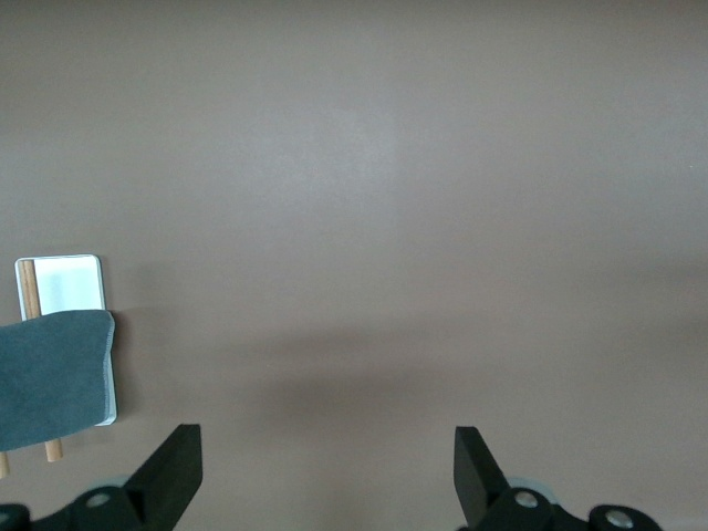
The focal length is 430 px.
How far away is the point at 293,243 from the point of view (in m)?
0.595

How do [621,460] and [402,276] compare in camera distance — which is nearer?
[402,276]

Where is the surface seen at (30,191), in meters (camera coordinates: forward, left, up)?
(0.571, 0.439, 0.105)

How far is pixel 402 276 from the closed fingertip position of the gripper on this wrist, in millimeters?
452

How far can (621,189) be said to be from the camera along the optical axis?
609 millimetres

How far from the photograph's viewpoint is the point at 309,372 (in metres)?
0.614

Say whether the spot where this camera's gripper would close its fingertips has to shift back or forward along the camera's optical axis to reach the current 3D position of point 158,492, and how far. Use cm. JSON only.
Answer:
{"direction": "back", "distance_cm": 4.6}

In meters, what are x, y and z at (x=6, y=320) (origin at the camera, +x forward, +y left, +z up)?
(0.589, 0.487, -0.069)

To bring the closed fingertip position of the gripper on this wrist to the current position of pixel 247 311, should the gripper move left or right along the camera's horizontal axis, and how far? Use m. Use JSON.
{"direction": "left", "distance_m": 0.144}

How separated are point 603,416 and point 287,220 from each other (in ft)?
1.818

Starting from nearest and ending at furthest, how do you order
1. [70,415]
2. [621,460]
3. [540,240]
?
[70,415], [540,240], [621,460]

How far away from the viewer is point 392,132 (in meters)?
0.585

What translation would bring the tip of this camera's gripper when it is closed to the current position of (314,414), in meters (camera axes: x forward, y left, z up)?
(0.457, 0.052, -0.147)

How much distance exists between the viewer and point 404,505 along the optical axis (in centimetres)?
64.2

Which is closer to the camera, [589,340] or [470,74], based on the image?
[470,74]

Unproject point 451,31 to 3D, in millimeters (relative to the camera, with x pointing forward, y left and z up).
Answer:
(575, -128, 323)

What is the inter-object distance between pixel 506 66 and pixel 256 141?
356 millimetres

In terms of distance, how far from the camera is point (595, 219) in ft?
2.008

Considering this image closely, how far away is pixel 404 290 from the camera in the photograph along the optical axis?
60.9 centimetres

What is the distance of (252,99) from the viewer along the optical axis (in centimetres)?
57.2

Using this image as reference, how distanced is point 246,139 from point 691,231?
65.2cm

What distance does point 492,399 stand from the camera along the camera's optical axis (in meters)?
0.632

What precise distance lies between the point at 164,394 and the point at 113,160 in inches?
13.01

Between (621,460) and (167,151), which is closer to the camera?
(167,151)

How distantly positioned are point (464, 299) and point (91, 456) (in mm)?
583

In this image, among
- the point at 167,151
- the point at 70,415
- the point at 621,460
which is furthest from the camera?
the point at 621,460

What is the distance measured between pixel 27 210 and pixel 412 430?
0.617 metres
